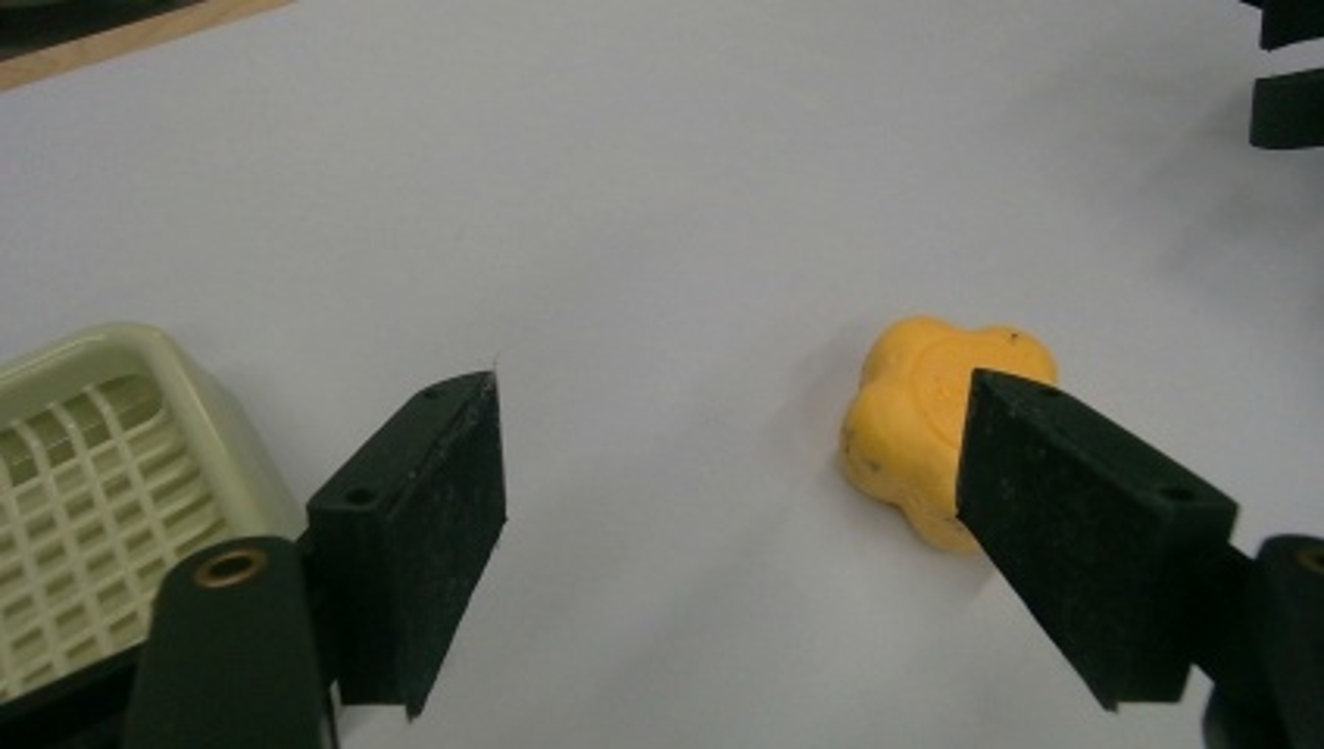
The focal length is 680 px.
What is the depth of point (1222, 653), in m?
0.07
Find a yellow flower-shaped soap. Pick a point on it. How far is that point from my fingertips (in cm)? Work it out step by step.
Where the fingertips would meet: pixel (720, 419), depth ≈ 11.4 cm
Yellow flower-shaped soap: pixel (904, 429), depth ≈ 17.1 cm
Ahead = object depth - fingertip depth = 17.1 - 11.4 = 5.7 cm
Right of the fingertips ≈ 5.1 cm
Down from the fingertips ≈ 0.6 cm
Straight-line distance = √(ahead² + right² + down²) = √(5.7² + 5.1² + 0.6²) = 7.7 cm
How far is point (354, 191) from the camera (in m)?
0.26
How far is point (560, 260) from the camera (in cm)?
24.5
